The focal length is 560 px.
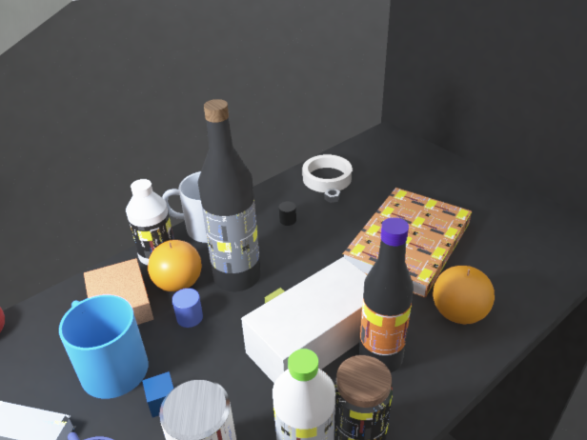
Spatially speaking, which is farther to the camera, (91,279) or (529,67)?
(529,67)

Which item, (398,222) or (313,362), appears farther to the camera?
(398,222)

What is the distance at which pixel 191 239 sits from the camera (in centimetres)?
97.5

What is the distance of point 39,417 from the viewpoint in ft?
2.248

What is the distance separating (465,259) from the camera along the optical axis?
3.006 ft

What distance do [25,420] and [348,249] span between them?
1.668 ft

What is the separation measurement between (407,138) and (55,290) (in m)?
0.759

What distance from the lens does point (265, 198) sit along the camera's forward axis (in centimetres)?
106.1

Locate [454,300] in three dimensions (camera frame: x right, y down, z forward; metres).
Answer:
(0.220, 0.110, 0.769)

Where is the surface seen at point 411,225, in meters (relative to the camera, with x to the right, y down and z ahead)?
(0.198, 0.009, 0.947)

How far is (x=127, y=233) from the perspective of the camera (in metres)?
2.387

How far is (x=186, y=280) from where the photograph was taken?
84.3 centimetres

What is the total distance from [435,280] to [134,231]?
477mm

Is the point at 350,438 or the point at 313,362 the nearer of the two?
the point at 313,362

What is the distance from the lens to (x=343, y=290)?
0.768 m

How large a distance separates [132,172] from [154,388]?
2.181 metres

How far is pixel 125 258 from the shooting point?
94.1cm
